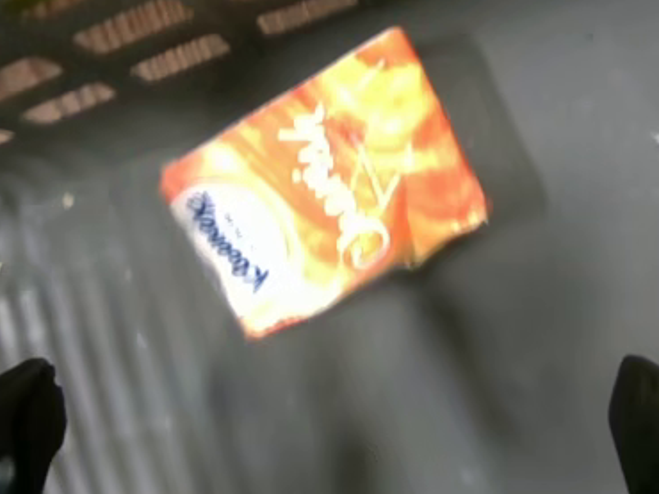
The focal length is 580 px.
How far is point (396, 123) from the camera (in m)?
0.145
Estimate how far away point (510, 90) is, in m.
0.165
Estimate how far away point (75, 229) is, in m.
0.193
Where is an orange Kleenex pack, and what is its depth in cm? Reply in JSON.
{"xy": [330, 191], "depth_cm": 14.7}
